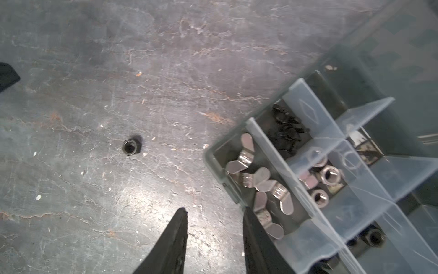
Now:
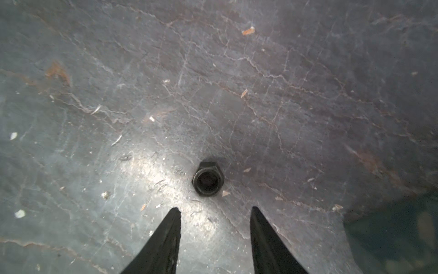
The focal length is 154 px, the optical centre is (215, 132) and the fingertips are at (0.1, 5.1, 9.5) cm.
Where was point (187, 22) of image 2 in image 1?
[111, 78]
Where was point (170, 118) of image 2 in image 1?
[110, 123]
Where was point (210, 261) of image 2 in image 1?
[145, 197]
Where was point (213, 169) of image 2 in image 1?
[130, 141]
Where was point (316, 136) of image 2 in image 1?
[183, 111]
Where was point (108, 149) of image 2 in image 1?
[82, 147]
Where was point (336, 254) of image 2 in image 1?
[214, 174]
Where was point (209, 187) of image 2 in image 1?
[131, 150]
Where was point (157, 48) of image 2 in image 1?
[99, 93]
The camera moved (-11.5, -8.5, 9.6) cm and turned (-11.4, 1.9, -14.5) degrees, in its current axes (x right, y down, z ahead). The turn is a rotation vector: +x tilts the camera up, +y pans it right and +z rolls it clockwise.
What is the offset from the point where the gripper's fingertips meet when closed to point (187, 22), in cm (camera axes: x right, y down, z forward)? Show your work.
Same point in image 1: (111, 78)
Lens distortion: small
Without the rotation = (111, 78) rotated by (11.4, -1.9, 14.5) degrees = (114, 9)
Parallax in x = 114 - 187 = -73 px
Pixels from centre = 114 - 215 = -101 px
Depth = (focal length * move right - pixels from centre * move ahead) / parallax = (154 * (-11.5) - (-101) * 9.6) / (-73) = (-1771 - (-969.6)) / (-73) = -801.4 / (-73) = 11.0 cm
Right of the camera ≈ -2.0 cm
Down from the camera ≈ -7.3 cm
Offset = (right, down, depth) - fingertips = (-2.0, -7.3, 11.0) - (0.1, 5.1, 9.5) = (-2.1, -12.4, 1.5) cm
Would closing now pinch that exact spot? no
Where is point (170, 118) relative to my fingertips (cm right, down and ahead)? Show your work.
Same point in image 1: (110, 123)
Lens distortion: small
Without the rotation = (110, 123) rotated by (11.4, -1.9, 14.5) degrees = (107, 62)
Parallax in x = 107 - 170 = -63 px
Pixels from centre = 107 - 215 = -108 px
Depth = (focal length * move right - pixels from centre * move ahead) / parallax = (154 * (-11.5) - (-108) * 9.6) / (-63) = (-1771 - (-1036.8)) / (-63) = -734.2 / (-63) = 11.7 cm
Right of the camera = (x - centre x) * depth / focal length = (170 - 215) * 11.7 / 154 = -3.4 cm
Down from the camera = (y - centre y) * depth / focal length = (118 - 132) * 11.7 / 154 = -1.1 cm
Offset = (right, down, depth) - fingertips = (-3.4, -1.1, 11.7) - (0.1, 5.1, 9.5) = (-3.5, -6.2, 2.2) cm
Would closing now pinch that exact spot? no
